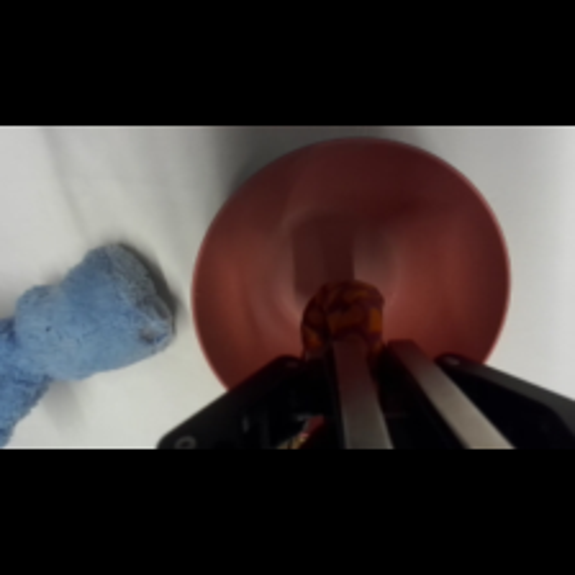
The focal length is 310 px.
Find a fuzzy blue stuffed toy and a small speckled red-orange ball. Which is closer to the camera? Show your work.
Fuzzy blue stuffed toy: pixel (78, 327), depth ~ 18.6 cm
Small speckled red-orange ball: pixel (342, 311), depth ~ 13.3 cm
Depths: 13.3 < 18.6
Closer: small speckled red-orange ball
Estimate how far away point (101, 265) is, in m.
0.191
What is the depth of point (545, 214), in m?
0.209
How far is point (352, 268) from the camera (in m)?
0.219
